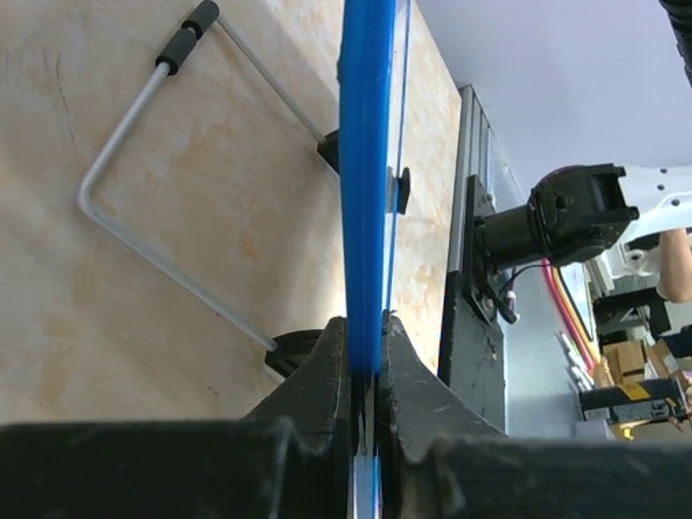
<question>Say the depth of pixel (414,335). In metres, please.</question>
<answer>0.399 metres</answer>
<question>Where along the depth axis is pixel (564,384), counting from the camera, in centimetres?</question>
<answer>80.9 centimetres</answer>
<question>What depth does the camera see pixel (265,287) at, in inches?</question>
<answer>10.5 inches</answer>
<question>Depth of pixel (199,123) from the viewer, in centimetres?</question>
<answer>25.6 centimetres</answer>
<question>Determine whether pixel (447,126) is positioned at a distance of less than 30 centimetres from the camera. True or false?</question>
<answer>false</answer>
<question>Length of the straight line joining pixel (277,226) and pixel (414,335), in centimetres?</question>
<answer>16.0 centimetres</answer>
